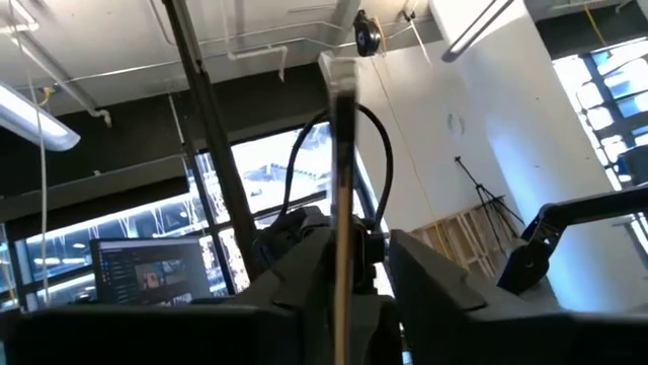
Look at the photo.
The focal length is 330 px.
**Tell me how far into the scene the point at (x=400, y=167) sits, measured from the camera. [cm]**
327.8 cm.

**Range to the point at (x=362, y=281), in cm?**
23.2 cm.

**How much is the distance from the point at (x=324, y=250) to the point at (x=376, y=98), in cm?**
341.2 cm.

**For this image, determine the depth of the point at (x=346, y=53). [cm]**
347.3 cm.

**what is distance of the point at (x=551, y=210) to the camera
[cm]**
49.0 cm.

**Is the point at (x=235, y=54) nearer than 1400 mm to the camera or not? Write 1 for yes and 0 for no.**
0

